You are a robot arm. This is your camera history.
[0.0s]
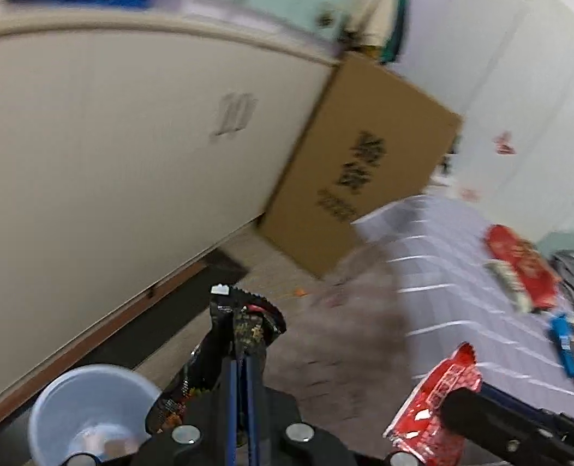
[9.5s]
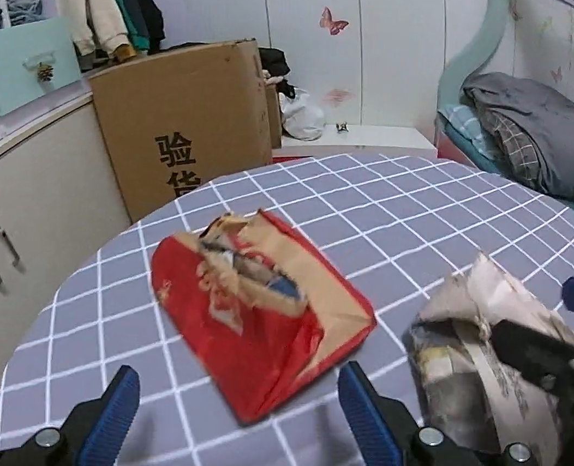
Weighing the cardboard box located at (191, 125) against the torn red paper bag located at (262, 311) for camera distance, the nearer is the torn red paper bag.
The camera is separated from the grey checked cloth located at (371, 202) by 28.8 cm.
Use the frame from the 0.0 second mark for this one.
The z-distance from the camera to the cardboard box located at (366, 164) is 112.7 cm.
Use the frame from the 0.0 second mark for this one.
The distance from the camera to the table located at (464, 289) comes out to 25.0 cm.
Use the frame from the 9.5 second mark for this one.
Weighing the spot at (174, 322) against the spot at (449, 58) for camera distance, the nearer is the spot at (174, 322).
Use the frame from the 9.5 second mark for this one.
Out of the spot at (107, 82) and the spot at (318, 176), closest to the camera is the spot at (318, 176).
